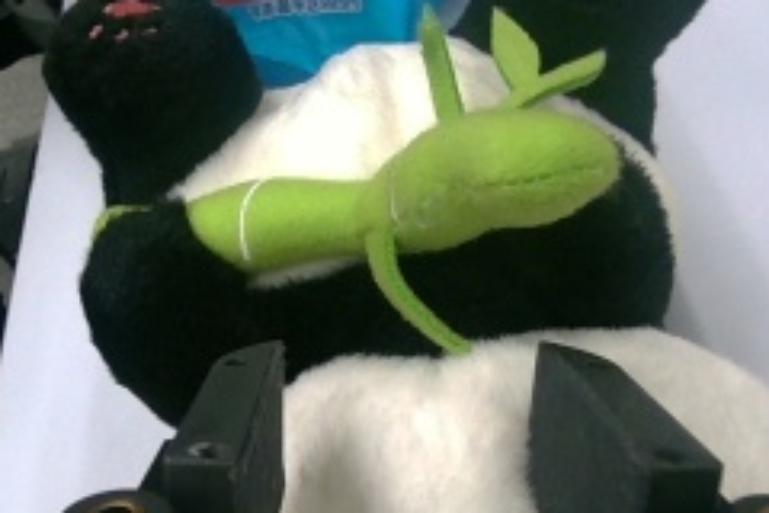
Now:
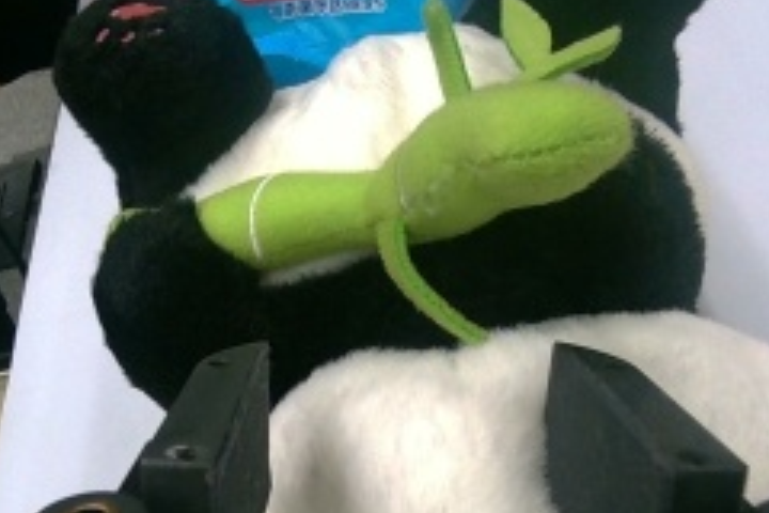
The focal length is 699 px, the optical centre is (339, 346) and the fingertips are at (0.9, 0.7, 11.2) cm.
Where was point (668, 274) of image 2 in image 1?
[641, 292]
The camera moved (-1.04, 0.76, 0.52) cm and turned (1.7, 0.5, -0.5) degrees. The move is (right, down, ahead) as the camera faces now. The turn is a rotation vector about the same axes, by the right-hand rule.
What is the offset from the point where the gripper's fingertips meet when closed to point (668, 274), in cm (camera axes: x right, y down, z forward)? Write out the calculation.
In image 1: (641, 292)
Lens distortion: small
With the camera's turn undone = (641, 292) rotated by (-1.7, -0.5, 0.5) degrees = (634, 316)
Shift in y = 316 - 274 = 42 px
Pixels from centre = 316 - 346 = -30 px
Depth = (focal length * move down - pixels from centre * move ahead) / shift = (699 * 0.76 - (-30) * 0.52) / 42 = (531.24 - (-15.6)) / 42 = 546.84 / 42 = 13.0 cm
Right of the camera = (x - centre x) * depth / focal length = (668 - 339) * 13.0 / 699 = 6.1 cm
Down from the camera = (y - centre y) * depth / focal length = (274 - 346) * 13.0 / 699 = -1.3 cm
From the fingertips = (right, down, depth) - fingertips = (6.1, -1.3, 13.0) - (0.9, 0.7, 11.2) = (5.2, -2.0, 1.8) cm
Is that point where the fingertips would close? no
